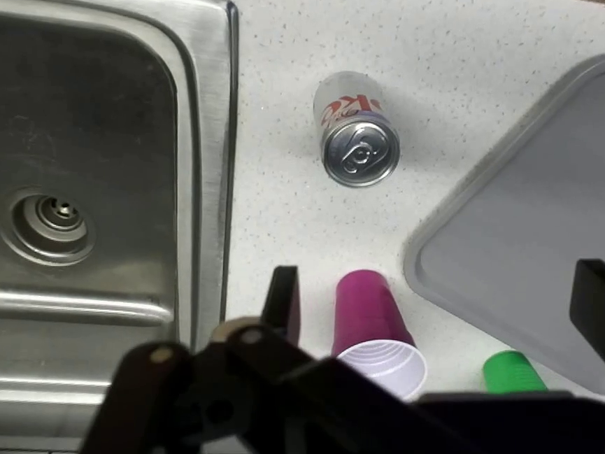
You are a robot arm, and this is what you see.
the gray tray near (601, 217) camera range = 50.8 cm
the pink cup near (369, 308) distance to camera = 48.9 cm
the gray tray near (601, 217) ↔ the pink cup near (369, 308) distance = 25.9 cm
